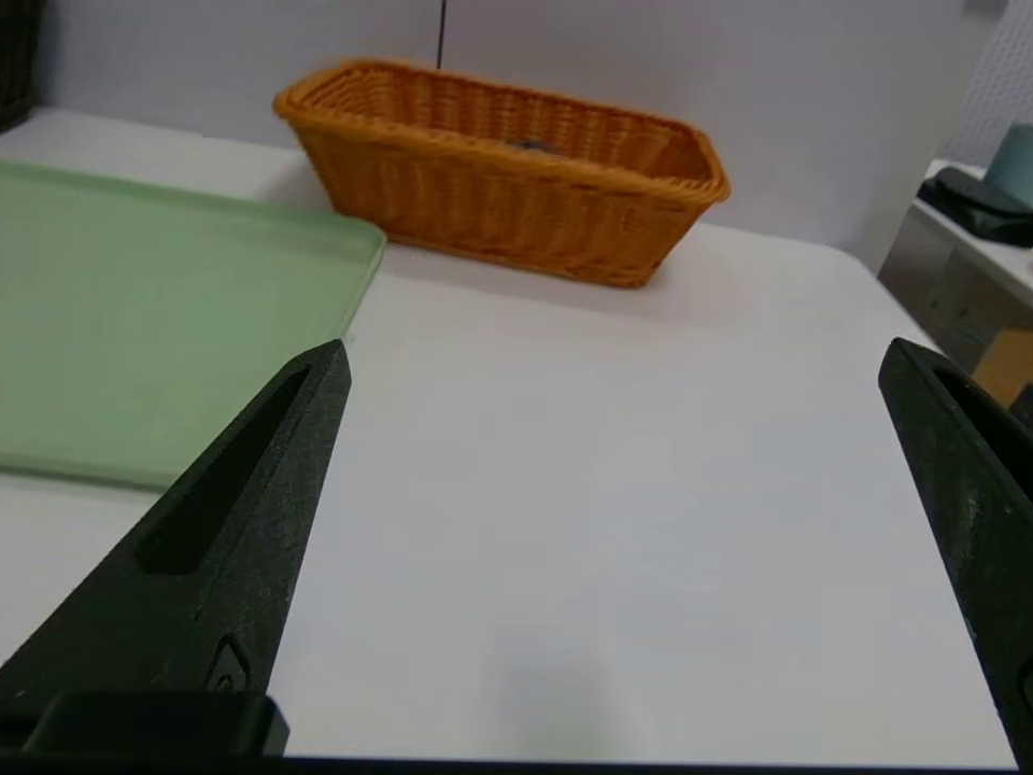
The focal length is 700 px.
1. What is the length of the orange basket near column 504, row 203 at its widest or tallest, whichever is longer? (Unit: inches)
10.2 inches
